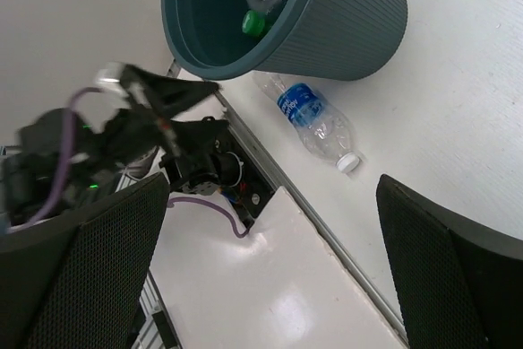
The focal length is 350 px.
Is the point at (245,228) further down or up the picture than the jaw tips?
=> down
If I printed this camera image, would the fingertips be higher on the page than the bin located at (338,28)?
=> no
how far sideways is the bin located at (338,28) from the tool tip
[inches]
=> 2.2 in to the right
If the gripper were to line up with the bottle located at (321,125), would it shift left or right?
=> right
